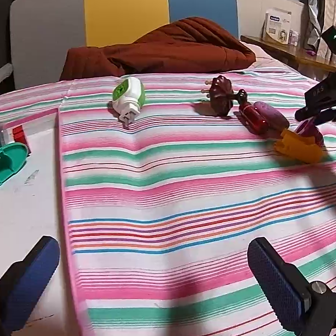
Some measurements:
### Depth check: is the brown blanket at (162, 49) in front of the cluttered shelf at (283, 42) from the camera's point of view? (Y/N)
Y

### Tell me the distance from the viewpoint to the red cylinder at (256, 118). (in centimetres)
31.0cm

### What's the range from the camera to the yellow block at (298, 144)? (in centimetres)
26.0cm

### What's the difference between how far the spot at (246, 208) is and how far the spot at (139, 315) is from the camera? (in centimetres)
7.3cm

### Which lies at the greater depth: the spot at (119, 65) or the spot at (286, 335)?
The spot at (119, 65)

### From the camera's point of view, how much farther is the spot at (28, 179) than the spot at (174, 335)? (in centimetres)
9.9cm

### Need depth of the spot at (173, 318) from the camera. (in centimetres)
12.5cm

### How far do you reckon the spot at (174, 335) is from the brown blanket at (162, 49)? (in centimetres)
55.0cm

